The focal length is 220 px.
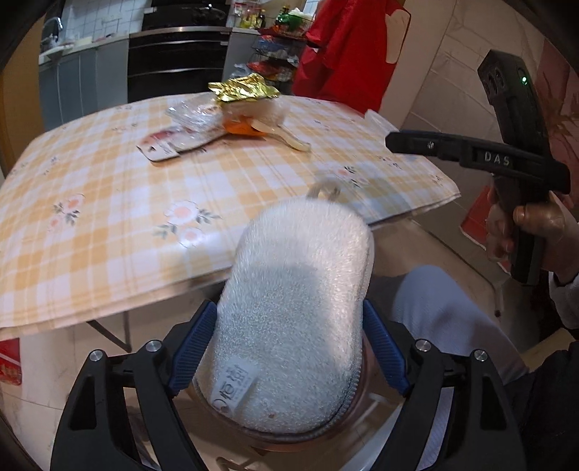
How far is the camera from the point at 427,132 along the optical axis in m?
0.13

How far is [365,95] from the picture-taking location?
0.72m

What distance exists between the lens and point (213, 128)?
31.8 cm

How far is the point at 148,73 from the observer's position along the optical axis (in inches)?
47.87

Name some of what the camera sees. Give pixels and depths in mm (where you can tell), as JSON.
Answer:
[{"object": "brown trash bin", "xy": [253, 440]}, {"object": "white scouring sponge", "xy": [293, 315], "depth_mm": 106}]

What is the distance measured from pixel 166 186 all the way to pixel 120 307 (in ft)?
0.52

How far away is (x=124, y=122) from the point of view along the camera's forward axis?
1.099ft

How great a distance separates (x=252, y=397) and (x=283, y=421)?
0.02 m

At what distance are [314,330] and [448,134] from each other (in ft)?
0.53

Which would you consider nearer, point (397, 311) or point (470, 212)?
point (397, 311)

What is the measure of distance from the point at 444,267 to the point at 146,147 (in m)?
1.40

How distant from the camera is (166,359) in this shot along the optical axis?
0.06m

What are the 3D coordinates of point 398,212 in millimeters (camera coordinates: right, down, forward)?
(181, -46, 333)

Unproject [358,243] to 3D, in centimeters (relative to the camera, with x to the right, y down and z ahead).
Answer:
(4.3, 0.2, 13.1)

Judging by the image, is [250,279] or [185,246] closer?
[250,279]

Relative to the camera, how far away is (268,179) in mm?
295

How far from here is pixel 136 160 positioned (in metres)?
0.26

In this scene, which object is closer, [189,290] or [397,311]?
[189,290]
